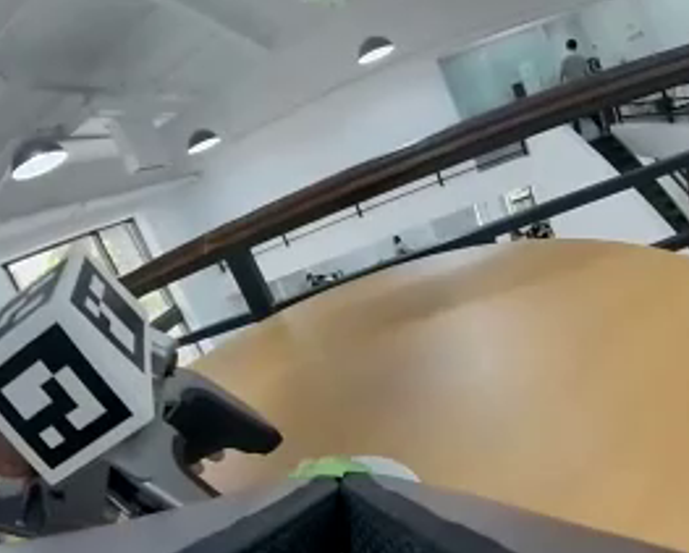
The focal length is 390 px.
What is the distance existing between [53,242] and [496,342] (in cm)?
576.3

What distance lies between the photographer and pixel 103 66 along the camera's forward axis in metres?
4.081

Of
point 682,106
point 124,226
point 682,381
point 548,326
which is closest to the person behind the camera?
point 682,381

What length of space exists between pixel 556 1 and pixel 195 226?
703.9 centimetres

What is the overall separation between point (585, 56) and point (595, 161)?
3.256 meters

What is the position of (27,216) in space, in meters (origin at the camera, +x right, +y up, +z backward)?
(-3.579, 0.678, -3.768)

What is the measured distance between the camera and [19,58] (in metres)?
3.020

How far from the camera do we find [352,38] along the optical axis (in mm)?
5482

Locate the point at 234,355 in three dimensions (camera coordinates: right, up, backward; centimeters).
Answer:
(-21.8, -15.5, -76.0)

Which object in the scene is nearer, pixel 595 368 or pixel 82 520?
pixel 82 520

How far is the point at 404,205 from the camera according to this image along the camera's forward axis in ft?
20.042

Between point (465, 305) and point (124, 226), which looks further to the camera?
point (124, 226)

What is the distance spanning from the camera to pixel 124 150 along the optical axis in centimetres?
395.2

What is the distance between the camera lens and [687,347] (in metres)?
0.283

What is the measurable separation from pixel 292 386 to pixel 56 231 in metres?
5.341

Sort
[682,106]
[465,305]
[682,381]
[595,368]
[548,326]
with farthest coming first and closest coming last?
[682,106]
[465,305]
[548,326]
[595,368]
[682,381]

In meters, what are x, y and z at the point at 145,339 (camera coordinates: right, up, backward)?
(-0.107, -0.034, -0.199)

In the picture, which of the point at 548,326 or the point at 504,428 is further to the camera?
the point at 548,326

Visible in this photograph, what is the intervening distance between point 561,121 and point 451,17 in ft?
19.476

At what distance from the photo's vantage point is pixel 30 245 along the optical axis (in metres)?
4.107

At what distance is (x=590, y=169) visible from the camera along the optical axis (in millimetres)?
3654

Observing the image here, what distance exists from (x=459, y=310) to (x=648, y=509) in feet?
1.211

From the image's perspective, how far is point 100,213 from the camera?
5068mm
